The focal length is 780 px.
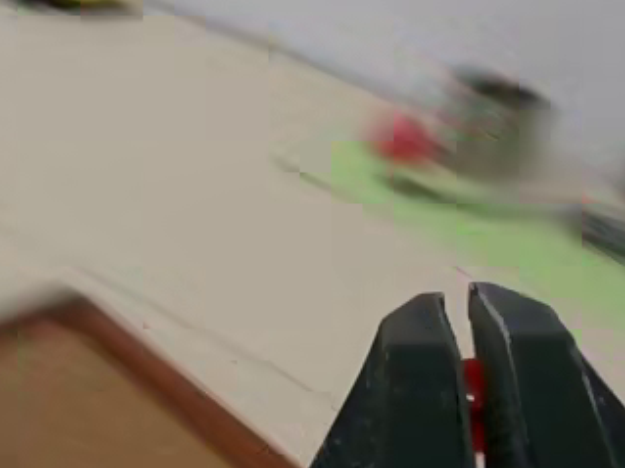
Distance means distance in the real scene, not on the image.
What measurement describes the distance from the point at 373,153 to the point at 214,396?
32.5 centimetres

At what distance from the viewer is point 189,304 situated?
0.413 m

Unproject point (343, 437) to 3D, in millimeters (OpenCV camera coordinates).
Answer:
(3, 19, 71)

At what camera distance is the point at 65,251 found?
0.435m

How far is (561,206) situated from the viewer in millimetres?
618

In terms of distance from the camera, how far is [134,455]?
306 mm

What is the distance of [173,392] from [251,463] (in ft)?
0.167

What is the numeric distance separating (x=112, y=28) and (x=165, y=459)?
0.582 m

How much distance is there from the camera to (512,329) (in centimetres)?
8.0

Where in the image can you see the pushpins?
(473,382)

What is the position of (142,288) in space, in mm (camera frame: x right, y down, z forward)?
(-89, 29, 418)

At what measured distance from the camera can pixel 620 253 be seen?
0.560m

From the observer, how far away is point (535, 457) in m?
0.064

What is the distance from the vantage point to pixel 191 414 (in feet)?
1.081

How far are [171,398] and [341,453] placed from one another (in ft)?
0.916
